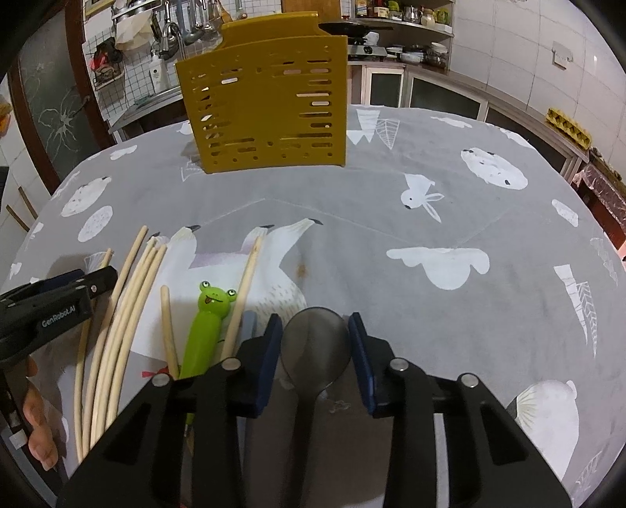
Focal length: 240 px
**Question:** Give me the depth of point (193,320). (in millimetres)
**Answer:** ~131 millimetres.

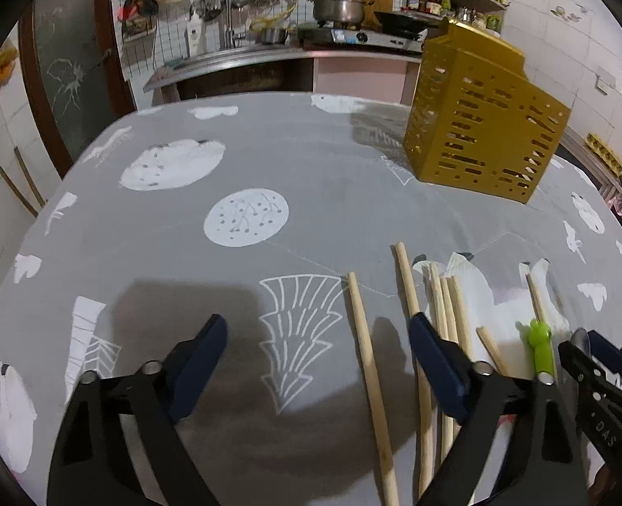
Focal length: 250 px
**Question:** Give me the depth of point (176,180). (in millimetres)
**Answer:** ~202 millimetres.

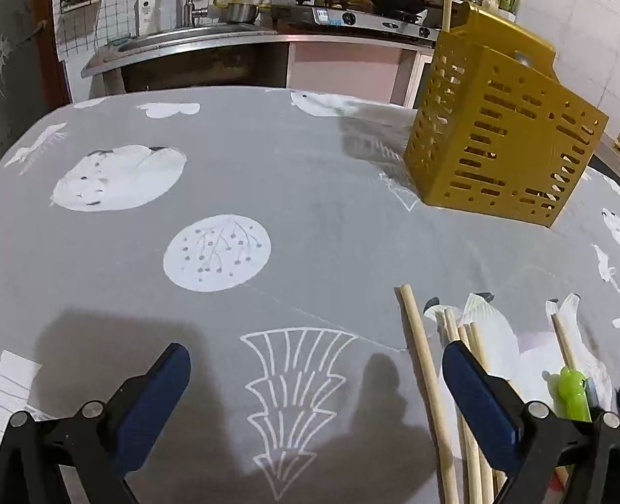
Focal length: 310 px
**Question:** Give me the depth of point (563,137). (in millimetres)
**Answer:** ~169 millimetres.

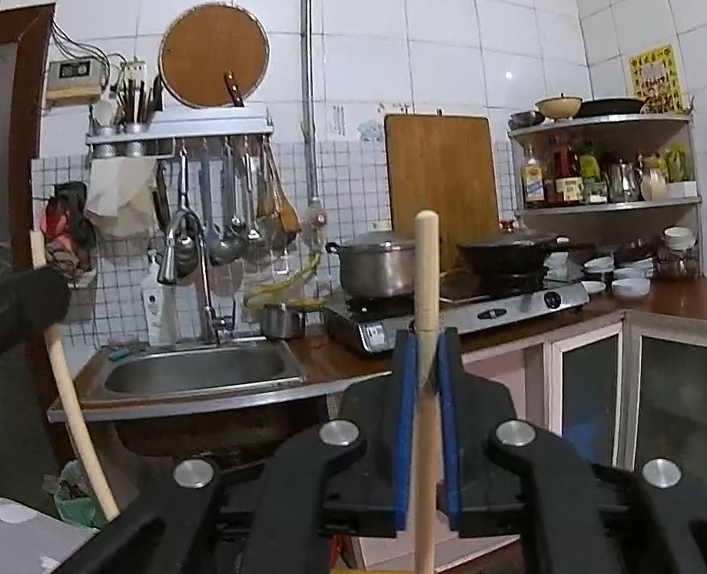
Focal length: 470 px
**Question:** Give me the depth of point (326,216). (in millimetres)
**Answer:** ~1464 millimetres.

